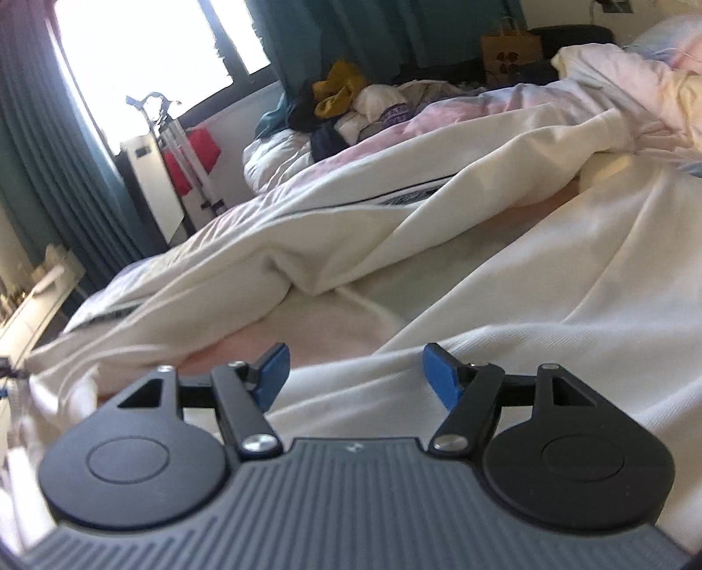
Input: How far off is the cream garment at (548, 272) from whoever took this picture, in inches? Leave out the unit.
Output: 7.1
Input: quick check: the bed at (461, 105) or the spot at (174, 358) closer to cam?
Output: spot at (174, 358)
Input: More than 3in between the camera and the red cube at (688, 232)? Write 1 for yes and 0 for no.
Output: red cube not visible
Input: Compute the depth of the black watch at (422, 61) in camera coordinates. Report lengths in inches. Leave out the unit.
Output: not found
